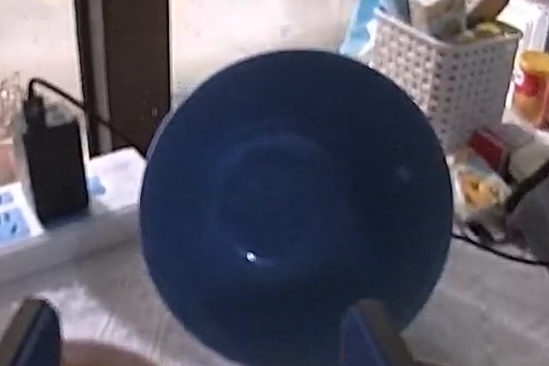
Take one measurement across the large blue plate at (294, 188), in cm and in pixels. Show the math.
Physical span ≈ 16.6 cm
Opposite edges: (160, 295), (429, 124)
Span in pixels = sqrt((429 - 160)^2 + (295 - 124)^2) = 319 px
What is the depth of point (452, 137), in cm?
44.4
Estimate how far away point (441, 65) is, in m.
0.410
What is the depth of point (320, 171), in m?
0.345
